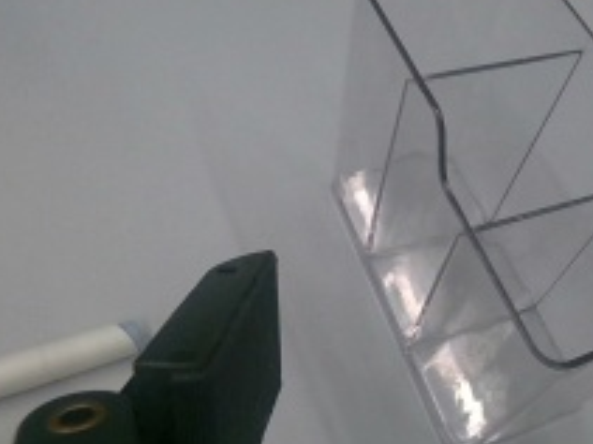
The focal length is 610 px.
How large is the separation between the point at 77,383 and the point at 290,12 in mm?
216

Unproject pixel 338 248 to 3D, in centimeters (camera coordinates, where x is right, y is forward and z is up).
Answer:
(1.8, 24.8, -1.1)

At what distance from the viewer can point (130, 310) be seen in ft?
0.75

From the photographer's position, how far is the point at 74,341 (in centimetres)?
20.7

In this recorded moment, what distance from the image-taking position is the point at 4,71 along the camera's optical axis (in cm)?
28.9

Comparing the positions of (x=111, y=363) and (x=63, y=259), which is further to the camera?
(x=63, y=259)

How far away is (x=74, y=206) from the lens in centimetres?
25.1

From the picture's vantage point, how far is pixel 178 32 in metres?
0.31

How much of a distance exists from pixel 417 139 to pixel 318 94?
133 millimetres

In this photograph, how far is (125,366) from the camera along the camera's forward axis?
21.4cm

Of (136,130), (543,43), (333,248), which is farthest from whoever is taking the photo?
(136,130)

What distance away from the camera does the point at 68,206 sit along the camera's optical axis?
9.88 inches

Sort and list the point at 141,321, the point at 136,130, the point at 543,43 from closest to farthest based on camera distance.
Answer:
the point at 543,43, the point at 141,321, the point at 136,130

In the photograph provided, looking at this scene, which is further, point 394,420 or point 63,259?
point 63,259

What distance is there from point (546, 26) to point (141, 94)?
0.581 ft

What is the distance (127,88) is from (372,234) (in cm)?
13.4

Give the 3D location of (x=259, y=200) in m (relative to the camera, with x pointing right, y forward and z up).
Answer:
(-0.014, 0.259, 0.009)

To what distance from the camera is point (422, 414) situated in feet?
0.69

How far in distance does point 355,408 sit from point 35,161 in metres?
0.16

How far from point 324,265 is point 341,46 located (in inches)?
5.24

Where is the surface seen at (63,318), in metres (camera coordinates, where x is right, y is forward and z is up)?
(-0.081, 0.224, -0.034)

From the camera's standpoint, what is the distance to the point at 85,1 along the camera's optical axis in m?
0.32

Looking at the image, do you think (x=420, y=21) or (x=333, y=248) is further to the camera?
(x=333, y=248)
